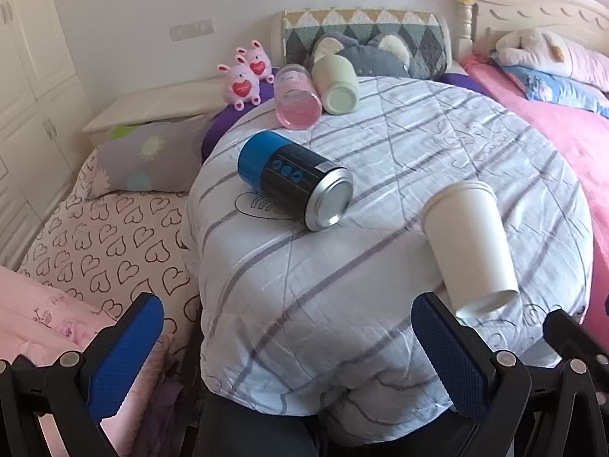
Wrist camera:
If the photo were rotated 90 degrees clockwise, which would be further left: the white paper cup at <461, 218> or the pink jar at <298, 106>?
the white paper cup
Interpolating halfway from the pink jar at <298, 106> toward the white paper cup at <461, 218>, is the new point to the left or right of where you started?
right
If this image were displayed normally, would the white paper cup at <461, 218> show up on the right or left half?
right
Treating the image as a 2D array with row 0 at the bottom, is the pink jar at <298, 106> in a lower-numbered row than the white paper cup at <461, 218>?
no
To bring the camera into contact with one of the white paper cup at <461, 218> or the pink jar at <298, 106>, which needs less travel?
the white paper cup
